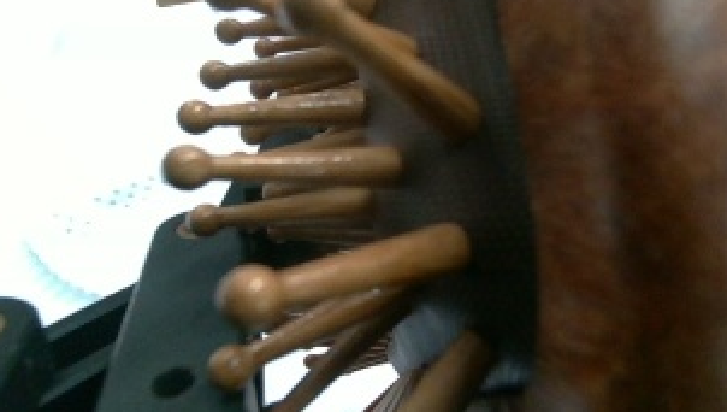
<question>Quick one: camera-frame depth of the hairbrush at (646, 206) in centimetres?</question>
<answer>4.6</answer>
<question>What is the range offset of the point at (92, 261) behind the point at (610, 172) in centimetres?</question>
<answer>23.2</answer>
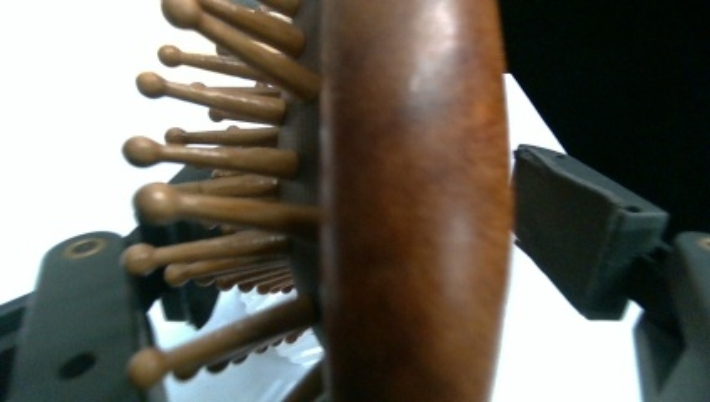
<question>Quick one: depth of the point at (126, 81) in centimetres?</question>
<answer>22.1</answer>
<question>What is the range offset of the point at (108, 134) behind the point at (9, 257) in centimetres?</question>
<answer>4.6</answer>
